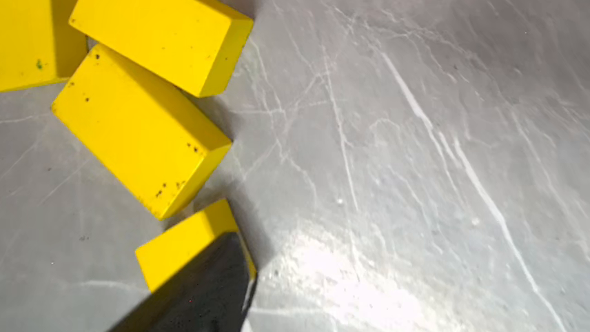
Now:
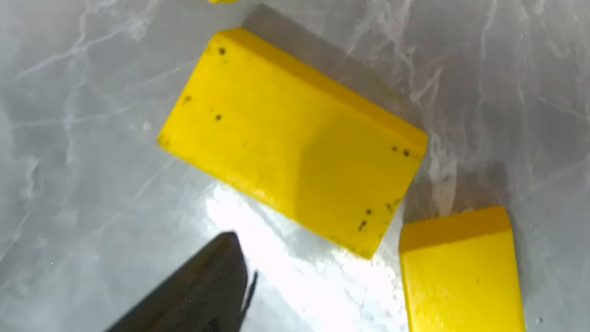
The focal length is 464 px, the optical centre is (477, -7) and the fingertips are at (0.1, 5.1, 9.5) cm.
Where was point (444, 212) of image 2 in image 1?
[186, 216]
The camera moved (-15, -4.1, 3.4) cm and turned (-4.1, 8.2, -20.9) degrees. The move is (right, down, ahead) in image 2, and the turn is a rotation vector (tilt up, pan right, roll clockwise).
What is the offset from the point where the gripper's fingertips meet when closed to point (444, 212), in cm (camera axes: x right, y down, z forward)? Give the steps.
Same point in image 1: (186, 216)
Lens distortion: small
With the camera's turn undone = (186, 216) rotated by (4.1, -8.2, 20.9) degrees = (30, 60)
Disparity in x = 30 − 444 = -414 px
Pixels from centre = 30 − 477 = -447 px
Depth = (focal length × move right − pixels from centre × move ahead) ÷ disparity = (464 × (-15) − (-447) × 3.4) ÷ (-414) = (-6960 − (-1519.8)) ÷ (-414) = -5440.2 ÷ (-414) = 13.1 cm
Right of the camera ≈ -0.9 cm
Down from the camera ≈ 5.8 cm
Offset = (right, down, depth) − fingertips = (-0.9, 5.8, 13.1) − (0.1, 5.1, 9.5) = (-1.0, 0.7, 3.6) cm
Would closing now pinch that exact spot? no
